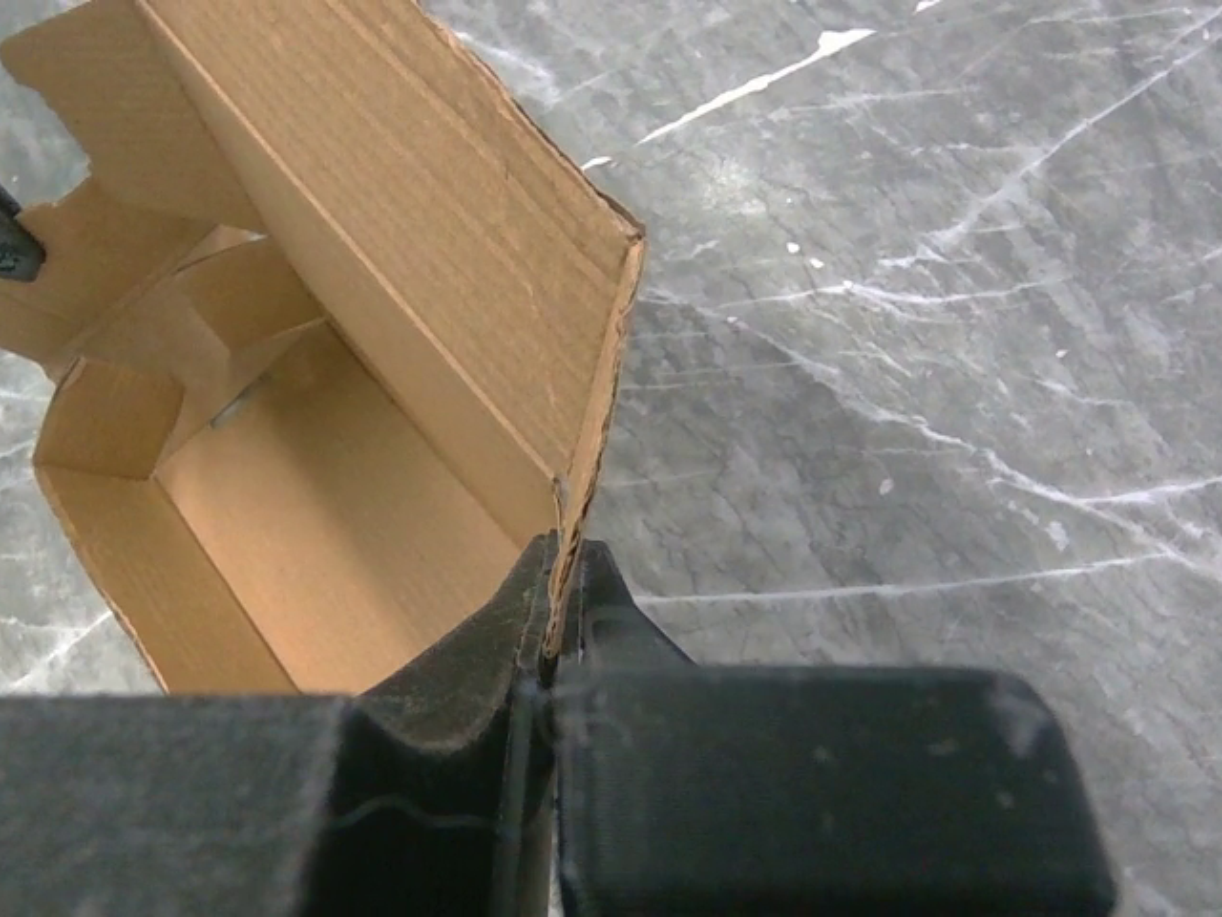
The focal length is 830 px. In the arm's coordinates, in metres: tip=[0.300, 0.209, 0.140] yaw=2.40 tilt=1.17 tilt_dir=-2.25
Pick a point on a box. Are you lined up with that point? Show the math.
Box: pixel (272, 272)
Spot straight below the gripper: (645, 626)
Gap right in the picture ≈ -0.125 m
Gap up in the picture ≈ 0.119 m
Picture right, in the arm's axes = (cos(yaw), sin(yaw)) = (cos(2.40), sin(2.40)) = (-0.737, 0.675)
Picture up, in the arm's axes = (-sin(yaw), cos(yaw)) = (-0.675, -0.737)
Move = gap right × picture right + gap up × picture up = -0.125 × (-0.737, 0.675) + 0.119 × (-0.675, -0.737) = (0.012, -0.172) m
Target = tip + move = (0.300, 0.209) + (0.012, -0.172) = (0.312, 0.037) m
Length of the move = √(0.012² + (-0.172)²) = 0.172 m
Lined up (within 0.02 m)? 0.172 ≥ 0.02, so no
